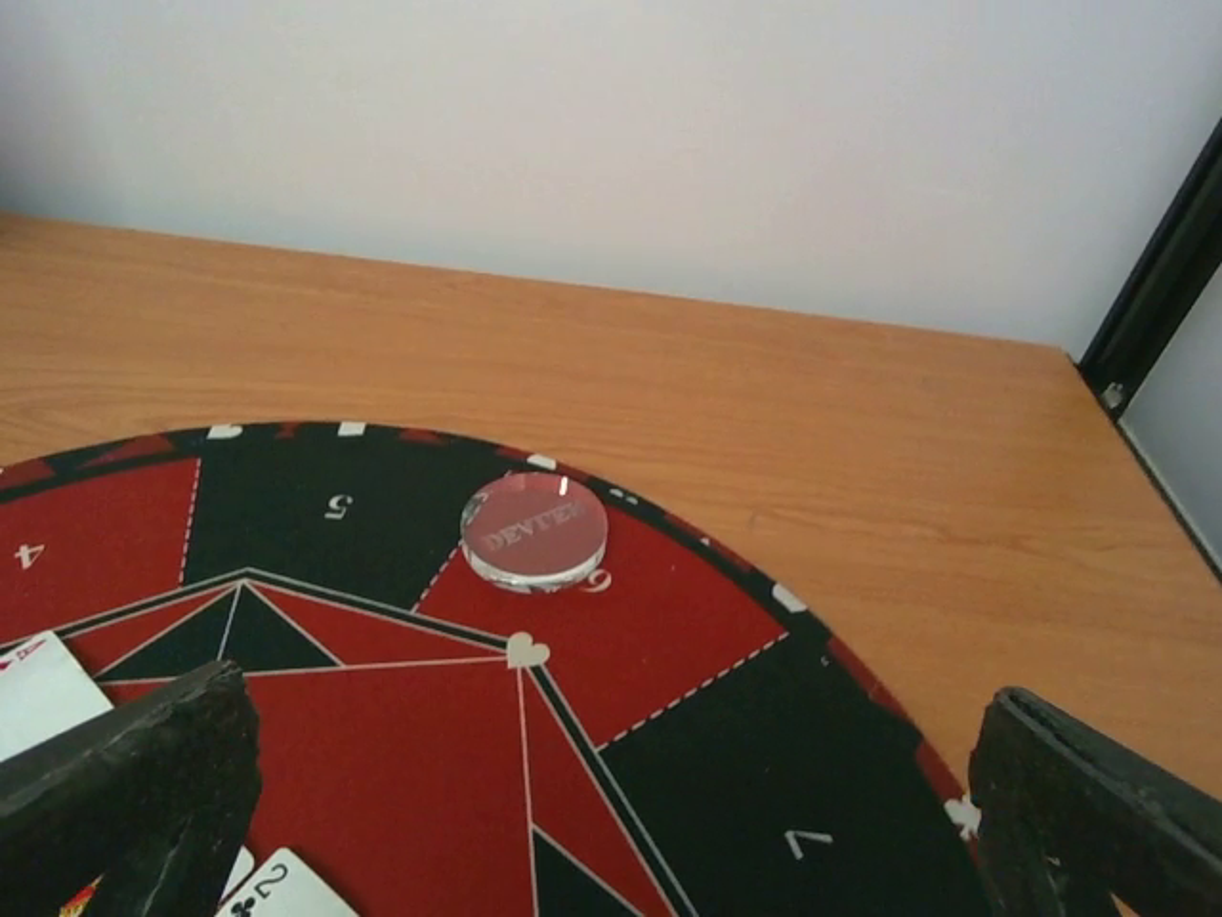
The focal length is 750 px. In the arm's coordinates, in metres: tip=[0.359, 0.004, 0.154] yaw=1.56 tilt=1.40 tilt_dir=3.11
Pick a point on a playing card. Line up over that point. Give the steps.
Playing card: at (281, 889)
Spot straight below the gripper: below the picture
Offset right in the picture ~ -0.079 m
Offset up in the picture ~ 0.030 m
Picture right, in the arm's axes = (cos(yaw), sin(yaw)) = (cos(1.56), sin(1.56)) = (0.011, 1.000)
Picture up, in the arm's axes = (-sin(yaw), cos(yaw)) = (-1.000, 0.011)
Move = offset right * picture right + offset up * picture up = -0.079 * (0.011, 1.000) + 0.030 * (-1.000, 0.011) = (-0.031, -0.079) m
Goal = tip + move = (0.359, 0.004) + (-0.031, -0.079) = (0.328, -0.075) m
Distance to move = sqrt((-0.031)**2 + (-0.079)**2) = 0.085 m
Lined up before moving (within 0.02 m)? 0.085 >= 0.02, so no
